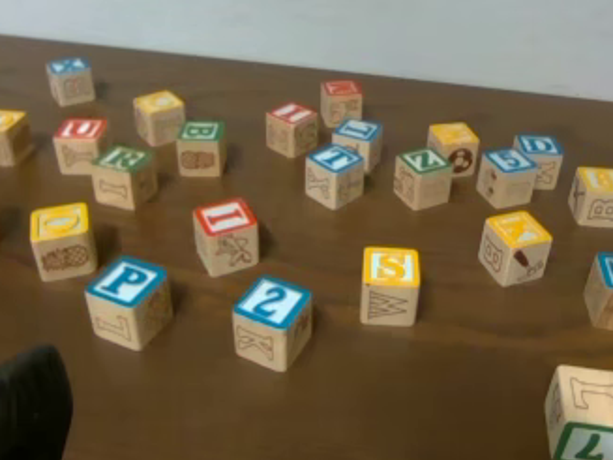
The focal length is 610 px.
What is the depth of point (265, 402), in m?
0.285
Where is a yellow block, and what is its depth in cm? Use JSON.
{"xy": [59, 220], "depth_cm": 34.0}
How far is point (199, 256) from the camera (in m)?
0.367
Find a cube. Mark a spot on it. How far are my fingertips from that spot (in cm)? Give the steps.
Where the fingertips would meet: pixel (369, 401), depth ≈ 9.5 cm
Cube: pixel (270, 318), depth ≈ 28.8 cm
Ahead = object depth - fingertip depth = 28.8 - 9.5 = 19.3 cm
Right of the fingertips ≈ -4.7 cm
Down from the fingertips ≈ 3.2 cm
Total distance = √(ahead² + right² + down²) = √(19.3² + (-4.7)² + 3.2²) = 20.1 cm
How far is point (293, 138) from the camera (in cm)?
45.8
